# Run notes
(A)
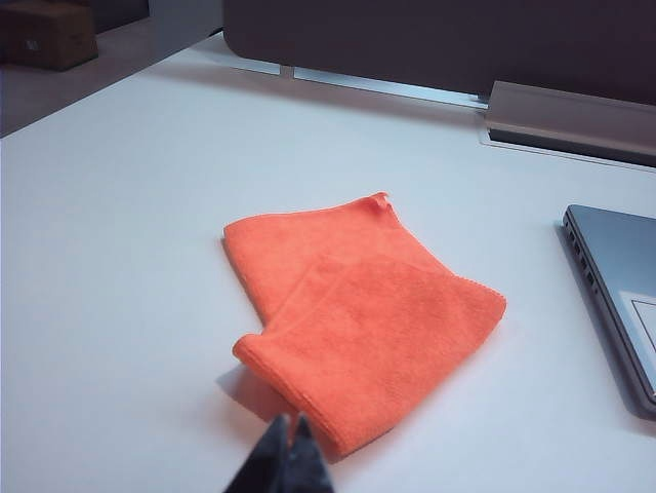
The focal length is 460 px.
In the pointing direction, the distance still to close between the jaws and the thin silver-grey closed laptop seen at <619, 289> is 8.7 inches.
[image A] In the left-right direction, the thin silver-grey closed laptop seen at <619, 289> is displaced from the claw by 8.4 inches to the right.
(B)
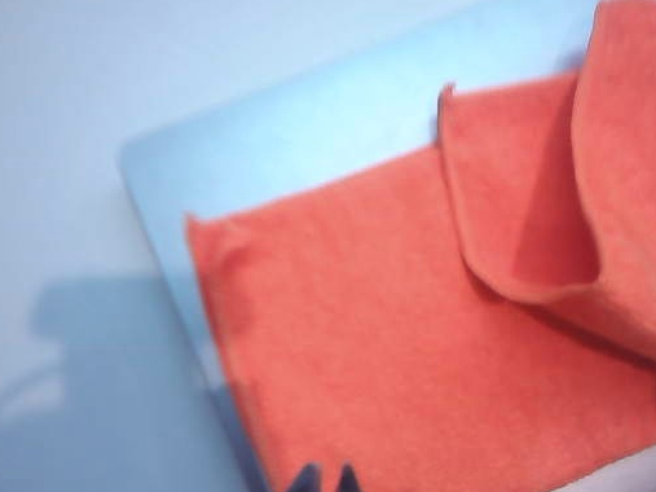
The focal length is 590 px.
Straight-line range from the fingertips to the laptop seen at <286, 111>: 8.0 inches.
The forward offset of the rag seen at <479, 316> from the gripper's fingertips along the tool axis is 5.5 inches.
